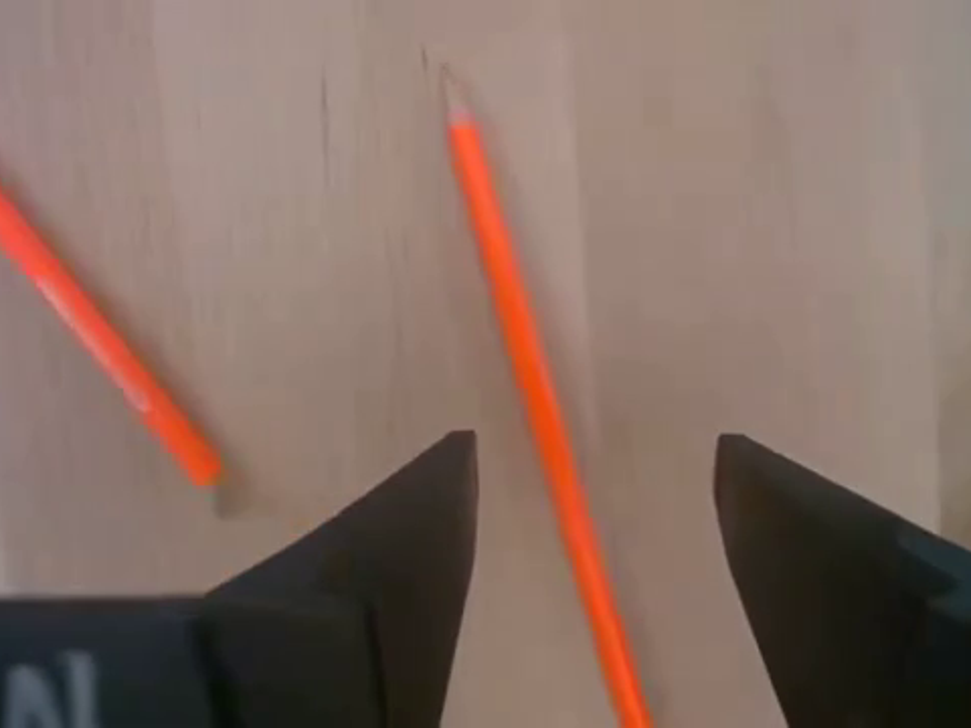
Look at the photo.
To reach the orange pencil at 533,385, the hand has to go left.
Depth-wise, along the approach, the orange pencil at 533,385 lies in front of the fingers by 2.2 in.
